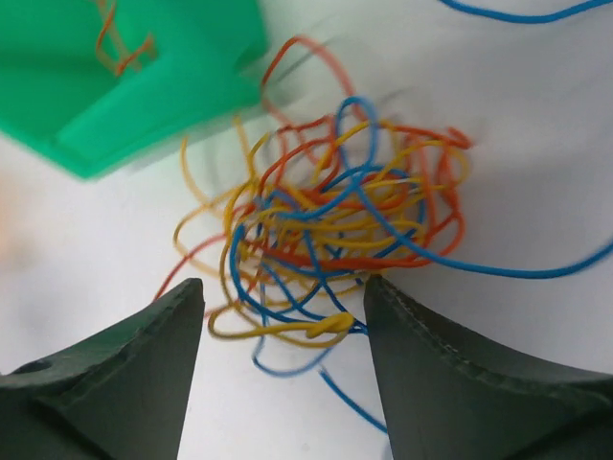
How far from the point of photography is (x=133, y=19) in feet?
0.65

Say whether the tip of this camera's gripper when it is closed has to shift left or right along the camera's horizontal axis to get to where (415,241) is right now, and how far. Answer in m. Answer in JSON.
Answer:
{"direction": "right", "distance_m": 0.045}

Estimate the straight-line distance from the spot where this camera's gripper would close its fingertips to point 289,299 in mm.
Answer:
30

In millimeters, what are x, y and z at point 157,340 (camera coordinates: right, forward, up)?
(-34, 93, -25)

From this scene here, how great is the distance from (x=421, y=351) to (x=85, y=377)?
0.212 feet

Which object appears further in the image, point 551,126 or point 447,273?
point 447,273

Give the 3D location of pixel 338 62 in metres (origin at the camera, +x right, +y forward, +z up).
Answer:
(0.011, 0.148, 0.059)

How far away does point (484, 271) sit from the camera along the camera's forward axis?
13.4 centimetres

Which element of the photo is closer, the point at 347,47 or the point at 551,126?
the point at 551,126

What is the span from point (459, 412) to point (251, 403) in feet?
0.55

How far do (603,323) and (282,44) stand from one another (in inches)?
5.56

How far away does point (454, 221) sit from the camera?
0.447ft

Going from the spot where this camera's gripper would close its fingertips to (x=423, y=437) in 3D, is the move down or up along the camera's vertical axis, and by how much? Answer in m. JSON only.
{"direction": "down", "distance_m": 0.025}

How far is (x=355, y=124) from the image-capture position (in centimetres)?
14.9

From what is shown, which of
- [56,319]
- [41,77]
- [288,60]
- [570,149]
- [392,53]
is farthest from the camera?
[56,319]

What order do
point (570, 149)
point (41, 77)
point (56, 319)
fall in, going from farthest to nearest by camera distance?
point (56, 319) > point (41, 77) > point (570, 149)

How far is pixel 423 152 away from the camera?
13.7cm

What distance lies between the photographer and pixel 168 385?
0.331 feet

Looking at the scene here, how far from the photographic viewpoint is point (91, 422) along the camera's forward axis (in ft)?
0.20

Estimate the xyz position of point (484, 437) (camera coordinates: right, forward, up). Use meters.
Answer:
(0.026, 0.062, -0.031)

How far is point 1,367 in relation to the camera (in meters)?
0.47

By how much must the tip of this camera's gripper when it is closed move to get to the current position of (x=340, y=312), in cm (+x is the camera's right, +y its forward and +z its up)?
(2.2, 2.0, -1.5)

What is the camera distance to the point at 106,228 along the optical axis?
26.4 centimetres

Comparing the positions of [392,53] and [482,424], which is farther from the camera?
[392,53]

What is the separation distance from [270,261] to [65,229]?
211 mm

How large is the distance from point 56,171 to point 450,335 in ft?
0.97

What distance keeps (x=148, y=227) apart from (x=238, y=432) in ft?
0.42
